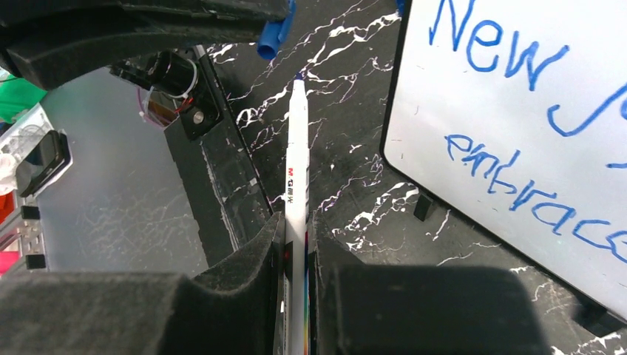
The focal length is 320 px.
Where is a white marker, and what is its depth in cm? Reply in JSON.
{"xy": [297, 170], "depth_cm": 13.5}
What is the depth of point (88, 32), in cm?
13.9
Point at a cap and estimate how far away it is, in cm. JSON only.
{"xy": [275, 33], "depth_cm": 16.2}
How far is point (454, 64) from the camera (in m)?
0.215
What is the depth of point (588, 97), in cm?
17.0
